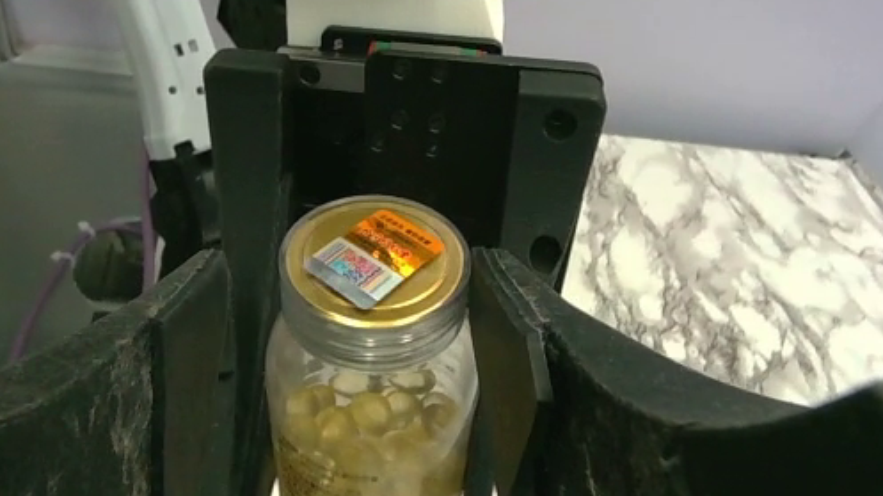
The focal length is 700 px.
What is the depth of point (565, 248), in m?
0.18
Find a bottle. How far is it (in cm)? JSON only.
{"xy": [370, 360], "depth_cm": 13.5}
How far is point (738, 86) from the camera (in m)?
0.83
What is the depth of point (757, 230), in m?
0.74
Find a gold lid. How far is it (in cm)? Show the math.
Location: (421, 296)
Edges: (285, 263), (466, 263)
Size in the image = 466 − 285 = 181 px
Real size ≈ 3.7 cm
Depth = focal length × real size / size in the image = 700 × 3.7 / 181 = 14.3 cm
